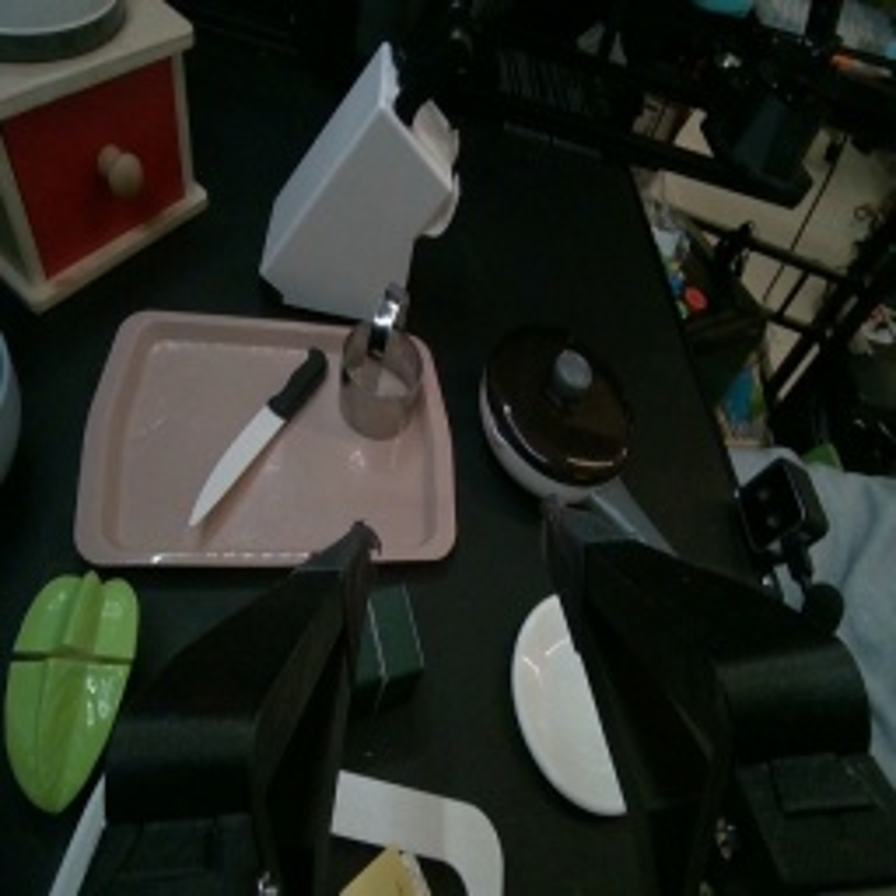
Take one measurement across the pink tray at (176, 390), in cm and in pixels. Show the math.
Actual size ≈ 23.0 cm
Edges: (86, 435), (449, 449)
Size in pixels = sqrt((449 - 86)^2 + (449 - 435)^2) = 363 px
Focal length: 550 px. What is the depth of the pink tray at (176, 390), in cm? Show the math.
Distance from the camera = focal length * actual size / size in pixels = 550 * 23.0 / 363 = 34.8 cm
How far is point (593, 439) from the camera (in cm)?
38.3
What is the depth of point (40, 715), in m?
0.239
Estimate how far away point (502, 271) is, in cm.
52.2
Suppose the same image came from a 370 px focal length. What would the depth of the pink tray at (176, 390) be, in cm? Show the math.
Distance from the camera = focal length * actual size / size in pixels = 370 * 23.0 / 363 = 23.4 cm
